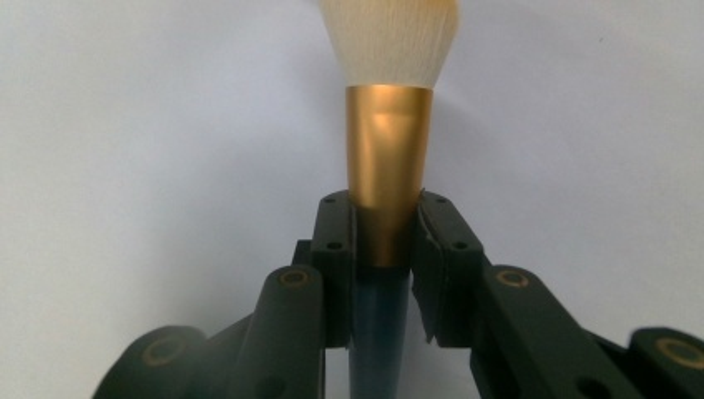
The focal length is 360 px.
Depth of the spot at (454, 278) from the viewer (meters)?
0.07
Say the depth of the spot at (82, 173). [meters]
0.15
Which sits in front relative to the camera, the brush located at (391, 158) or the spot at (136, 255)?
brush located at (391, 158)
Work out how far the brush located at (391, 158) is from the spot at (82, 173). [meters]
0.14
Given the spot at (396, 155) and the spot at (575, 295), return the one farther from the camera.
spot at (575, 295)
